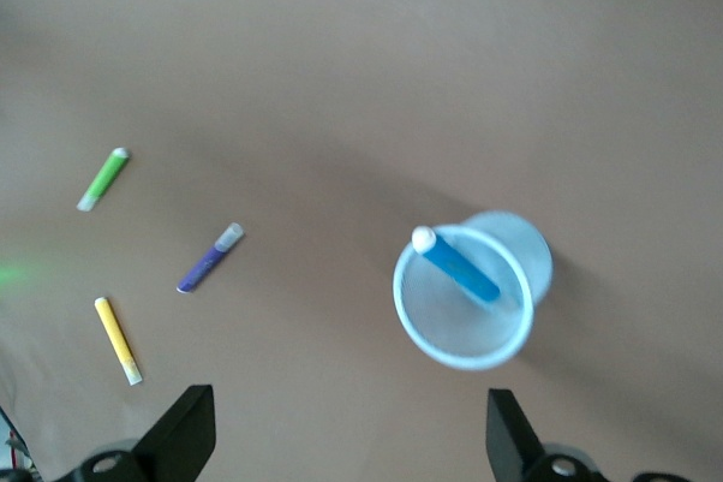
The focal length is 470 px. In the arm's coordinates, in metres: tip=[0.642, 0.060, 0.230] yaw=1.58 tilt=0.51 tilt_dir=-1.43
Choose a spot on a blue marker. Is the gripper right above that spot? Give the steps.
Blue marker: pixel (234, 231)
Going straight down, the gripper lands at: (492, 277)
Gap right in the picture ≈ -0.297 m
Gap up in the picture ≈ 0.000 m
Picture right, in the arm's axes = (cos(yaw), sin(yaw)) = (cos(1.58), sin(1.58)) = (-0.009, 1.000)
Picture up, in the arm's axes = (-sin(yaw), cos(yaw)) = (-1.000, -0.009)
Move = gap right × picture right + gap up × picture up = -0.297 × (-0.009, 1.000) + 0.000 × (-1.000, -0.009) = (0.003, -0.297) m
Target = tip + move = (0.642, 0.060) + (0.003, -0.297) = (0.645, -0.237) m
Distance to move = √(0.003² + (-0.297)²) = 0.297 m
Lined up (within 0.02 m)? 0.297 ≥ 0.02, so no
